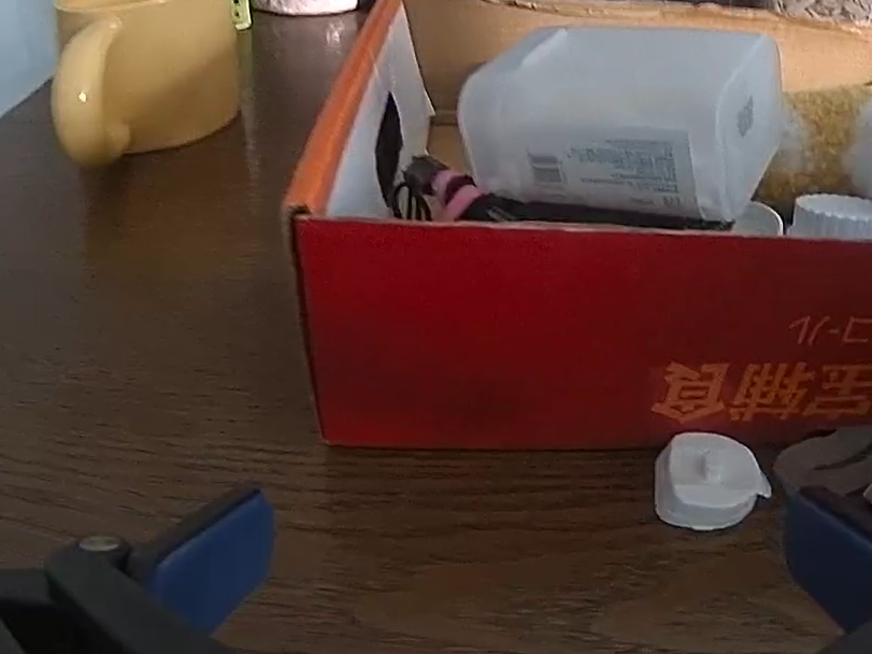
Given the white container @ x=657, y=119, is the yellow mug @ x=144, y=75 left or right of it in the image?
left

Is the yellow mug @ x=144, y=75 at a larger or smaller distance from the camera than the red cardboard box @ x=442, y=332? Say farther or closer.
farther

In the wrist camera's frame, what's the left/right, up/down and forward/back translation from the red cardboard box @ x=442, y=332 to the white container @ x=657, y=119? [inches]
right 2.1, up 2.2, forward 1.1

